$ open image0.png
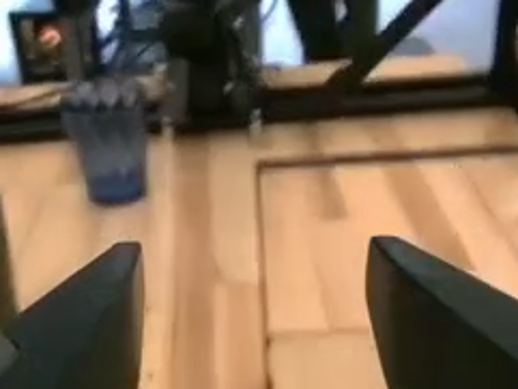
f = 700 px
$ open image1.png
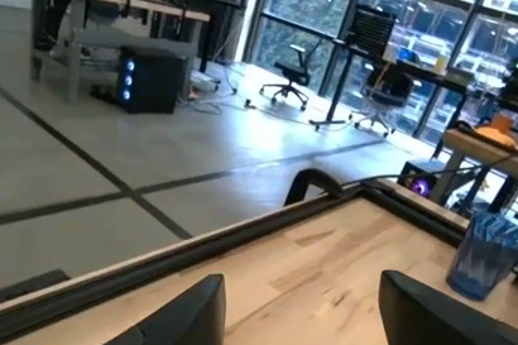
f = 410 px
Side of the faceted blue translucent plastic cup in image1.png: right.
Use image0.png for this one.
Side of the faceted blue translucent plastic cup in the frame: left.
